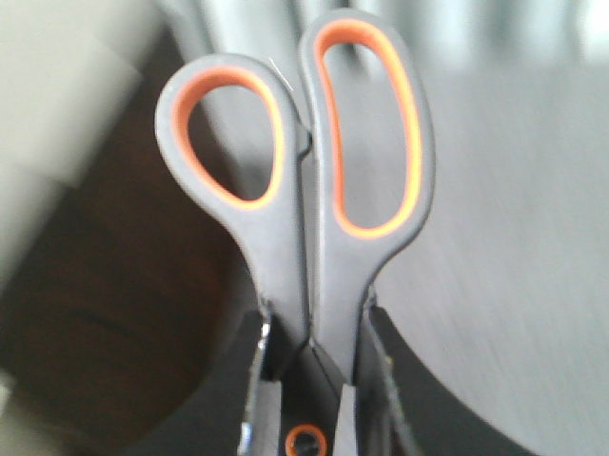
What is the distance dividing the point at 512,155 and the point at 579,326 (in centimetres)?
19.6

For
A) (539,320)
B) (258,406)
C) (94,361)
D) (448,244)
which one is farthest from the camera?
(448,244)

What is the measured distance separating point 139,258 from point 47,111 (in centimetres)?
9.3

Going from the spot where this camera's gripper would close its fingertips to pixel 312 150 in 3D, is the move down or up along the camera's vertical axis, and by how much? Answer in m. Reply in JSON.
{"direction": "up", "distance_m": 0.051}

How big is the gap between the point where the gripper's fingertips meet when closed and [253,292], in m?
0.311

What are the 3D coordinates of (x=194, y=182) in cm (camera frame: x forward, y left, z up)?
(12.0, 2.9, 0.9)

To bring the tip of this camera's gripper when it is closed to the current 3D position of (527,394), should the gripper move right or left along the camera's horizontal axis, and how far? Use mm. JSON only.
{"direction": "right", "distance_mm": 150}

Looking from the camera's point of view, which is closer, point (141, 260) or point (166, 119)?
point (166, 119)

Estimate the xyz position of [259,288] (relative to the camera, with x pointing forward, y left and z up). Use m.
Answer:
(0.118, 0.012, -0.018)

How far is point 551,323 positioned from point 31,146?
35.7cm

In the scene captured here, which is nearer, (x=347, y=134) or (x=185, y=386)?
(x=185, y=386)

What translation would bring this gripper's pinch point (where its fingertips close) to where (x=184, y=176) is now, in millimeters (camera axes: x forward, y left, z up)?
(4, 33, 43)

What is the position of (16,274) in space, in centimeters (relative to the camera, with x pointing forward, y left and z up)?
(18.5, 11.5, -2.2)

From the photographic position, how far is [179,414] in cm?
7.3

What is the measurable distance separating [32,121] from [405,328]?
0.290 metres

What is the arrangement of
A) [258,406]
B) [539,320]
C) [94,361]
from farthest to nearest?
[539,320] > [94,361] > [258,406]

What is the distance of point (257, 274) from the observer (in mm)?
119

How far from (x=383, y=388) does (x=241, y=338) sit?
0.107ft

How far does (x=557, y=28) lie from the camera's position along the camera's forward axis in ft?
1.818

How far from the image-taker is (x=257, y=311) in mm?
115

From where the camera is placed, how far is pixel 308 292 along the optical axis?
4.80 inches

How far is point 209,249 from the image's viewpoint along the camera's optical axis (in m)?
0.367

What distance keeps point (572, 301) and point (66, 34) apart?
38.4 centimetres

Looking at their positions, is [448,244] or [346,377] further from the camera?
[448,244]

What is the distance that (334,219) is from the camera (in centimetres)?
12.1

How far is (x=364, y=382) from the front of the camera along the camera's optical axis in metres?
0.096

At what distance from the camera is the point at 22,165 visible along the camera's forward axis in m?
0.197
